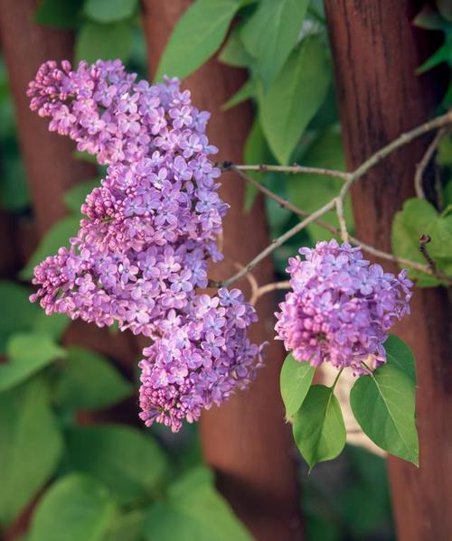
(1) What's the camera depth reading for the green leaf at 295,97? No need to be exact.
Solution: I'd say 0.84 m.
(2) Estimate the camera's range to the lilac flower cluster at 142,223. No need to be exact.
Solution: 0.66 m or so.
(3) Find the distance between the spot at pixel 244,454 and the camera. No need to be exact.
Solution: Estimated at 1.06 m.
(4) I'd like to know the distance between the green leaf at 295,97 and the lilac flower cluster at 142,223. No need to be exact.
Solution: ~0.22 m
